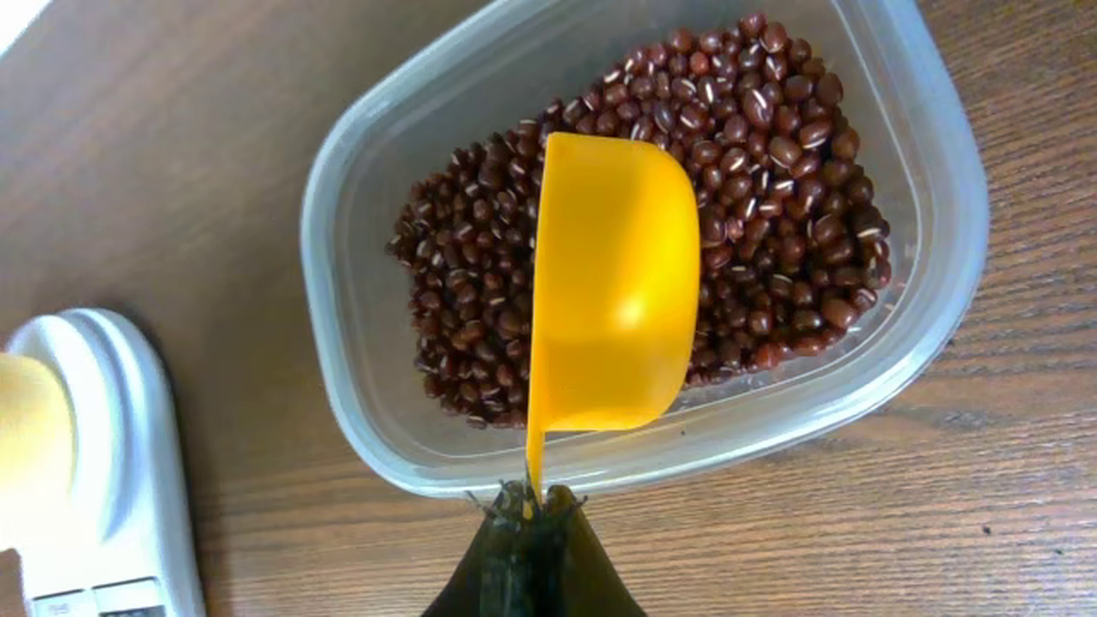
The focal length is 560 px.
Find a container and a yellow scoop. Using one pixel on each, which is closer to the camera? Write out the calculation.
Container: pixel (532, 48), depth ≈ 14.8 cm
Yellow scoop: pixel (619, 230), depth ≈ 11.0 cm
Comparison: 11.0 < 14.8
Closer to the camera: yellow scoop
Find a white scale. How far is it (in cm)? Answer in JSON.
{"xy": [108, 566], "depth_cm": 30.1}
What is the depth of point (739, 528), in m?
0.177
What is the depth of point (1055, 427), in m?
0.144
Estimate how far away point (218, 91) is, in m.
0.318
